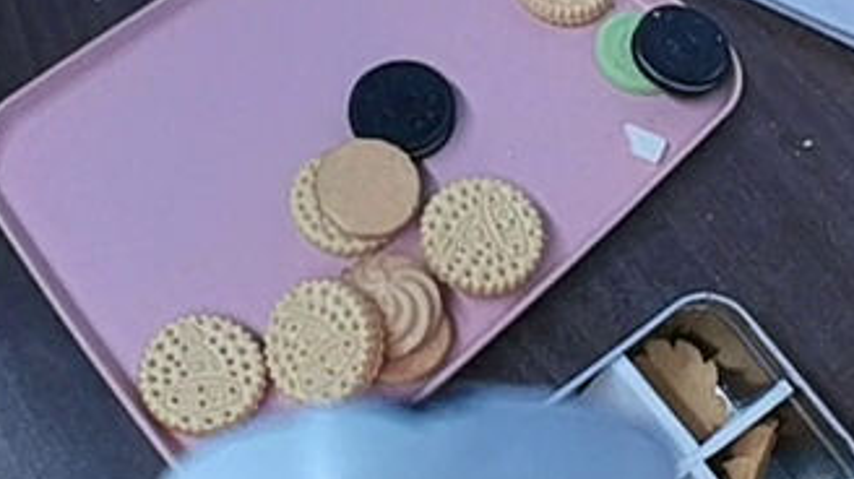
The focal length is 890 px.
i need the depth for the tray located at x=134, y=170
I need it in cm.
36.6 centimetres
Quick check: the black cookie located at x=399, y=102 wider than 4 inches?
no
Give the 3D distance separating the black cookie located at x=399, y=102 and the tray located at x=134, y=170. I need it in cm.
11.8 centimetres
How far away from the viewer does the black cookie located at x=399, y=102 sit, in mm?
377 millimetres
